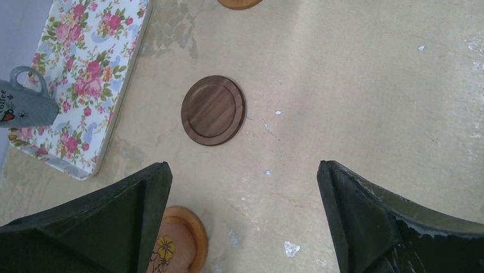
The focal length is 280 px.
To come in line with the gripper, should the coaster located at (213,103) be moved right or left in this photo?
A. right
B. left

A

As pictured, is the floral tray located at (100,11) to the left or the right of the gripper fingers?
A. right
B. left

B

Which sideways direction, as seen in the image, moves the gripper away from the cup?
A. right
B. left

A

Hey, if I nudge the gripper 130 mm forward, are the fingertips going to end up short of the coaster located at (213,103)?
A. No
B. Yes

B

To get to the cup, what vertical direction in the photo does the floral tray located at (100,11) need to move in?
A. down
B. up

A

